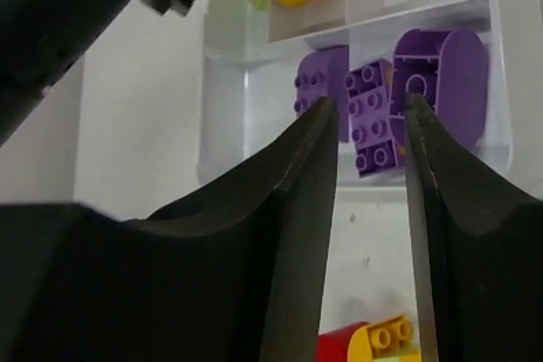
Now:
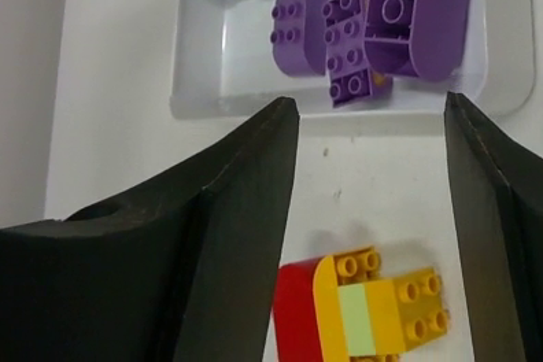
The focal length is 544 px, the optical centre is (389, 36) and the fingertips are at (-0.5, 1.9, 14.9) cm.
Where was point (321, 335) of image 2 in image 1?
out of view
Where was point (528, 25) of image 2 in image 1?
out of view
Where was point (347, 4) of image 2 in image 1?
[369, 77]
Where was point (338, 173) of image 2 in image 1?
[365, 239]
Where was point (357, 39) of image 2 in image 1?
[380, 111]
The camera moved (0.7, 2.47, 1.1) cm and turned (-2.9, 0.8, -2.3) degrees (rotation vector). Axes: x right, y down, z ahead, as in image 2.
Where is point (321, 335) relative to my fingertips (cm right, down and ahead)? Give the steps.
In image 1: out of view, so can't triangulate
Estimated depth ≈ 27.1 cm
Right of the camera ≈ -3.4 cm
Down from the camera ≈ 15.1 cm
Offset = (right, down, depth) − fingertips = (-3.4, 15.1, 27.1) − (-0.5, 1.9, 14.9) = (-2.9, 13.2, 12.2) cm
Between the fingers? no
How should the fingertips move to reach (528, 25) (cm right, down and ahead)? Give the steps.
In image 1: out of view, so can't triangulate
Estimated depth ≈ 24.4 cm
Right of the camera = (x − centre x) × depth ÷ focal length = (528 − 389) × 24.4 ÷ 544 = 6.2 cm
Down from the camera = (y − centre y) × depth ÷ focal length = (25 − 36) × 24.4 ÷ 544 = -0.5 cm
Offset = (right, down, depth) − fingertips = (6.2, -0.5, 24.4) − (-0.5, 1.9, 14.9) = (6.7, -2.4, 9.5) cm
Between the fingers? no
